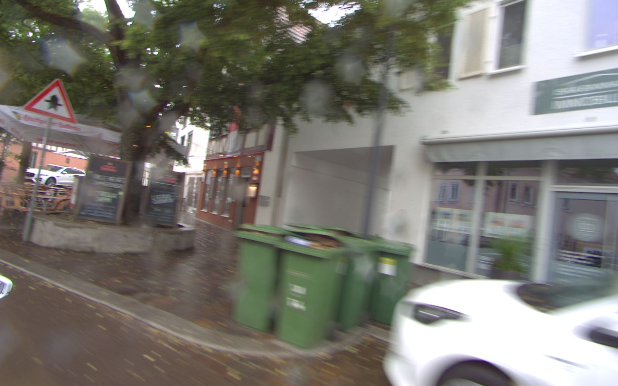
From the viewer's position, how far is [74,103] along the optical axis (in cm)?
773

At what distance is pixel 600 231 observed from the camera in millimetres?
5144

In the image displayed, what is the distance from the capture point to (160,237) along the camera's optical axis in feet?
21.6

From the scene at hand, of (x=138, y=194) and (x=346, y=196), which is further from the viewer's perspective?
(x=346, y=196)

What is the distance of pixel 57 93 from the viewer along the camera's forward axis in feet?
19.8

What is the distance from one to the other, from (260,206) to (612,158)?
8896mm

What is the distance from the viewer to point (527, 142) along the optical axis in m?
5.67

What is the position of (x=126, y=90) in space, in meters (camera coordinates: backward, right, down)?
(-6.81, -3.94, -2.30)

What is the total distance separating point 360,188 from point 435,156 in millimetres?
6068

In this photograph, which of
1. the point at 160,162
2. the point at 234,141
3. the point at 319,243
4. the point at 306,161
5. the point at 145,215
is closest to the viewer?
the point at 319,243

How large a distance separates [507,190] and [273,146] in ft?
27.0

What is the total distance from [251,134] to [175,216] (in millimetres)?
5555

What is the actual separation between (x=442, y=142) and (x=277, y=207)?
6.21 meters

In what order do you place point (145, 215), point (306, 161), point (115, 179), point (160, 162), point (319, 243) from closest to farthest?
1. point (319, 243)
2. point (115, 179)
3. point (145, 215)
4. point (306, 161)
5. point (160, 162)

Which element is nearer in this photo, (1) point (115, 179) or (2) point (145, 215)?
(1) point (115, 179)

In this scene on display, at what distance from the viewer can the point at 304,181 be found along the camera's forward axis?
36.6 ft

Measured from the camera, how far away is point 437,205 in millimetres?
7523

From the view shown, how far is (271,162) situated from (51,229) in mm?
6600

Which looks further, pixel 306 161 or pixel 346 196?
pixel 346 196

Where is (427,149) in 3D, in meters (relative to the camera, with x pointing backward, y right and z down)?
(-7.02, 2.60, -1.10)

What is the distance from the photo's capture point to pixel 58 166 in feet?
77.4

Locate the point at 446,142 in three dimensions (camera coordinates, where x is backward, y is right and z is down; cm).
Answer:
(-671, 288, -119)

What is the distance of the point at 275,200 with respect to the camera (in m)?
11.4
